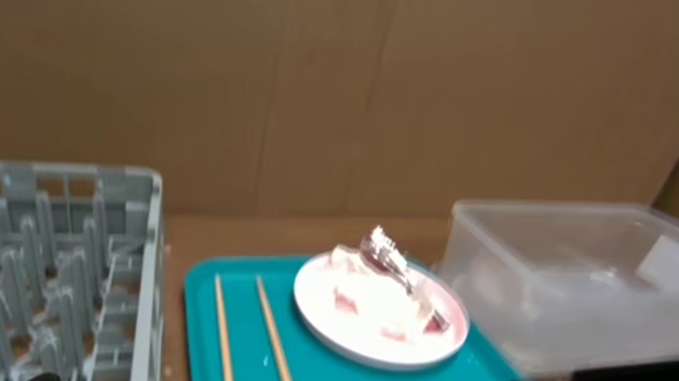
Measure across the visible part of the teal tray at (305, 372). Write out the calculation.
True size ≈ 30.7 cm
Opposite edges: (191, 372), (514, 372)
Size in pixels = 514 - 191 = 323 px
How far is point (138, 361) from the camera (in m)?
0.26
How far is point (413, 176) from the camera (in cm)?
71.1
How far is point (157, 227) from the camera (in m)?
0.40
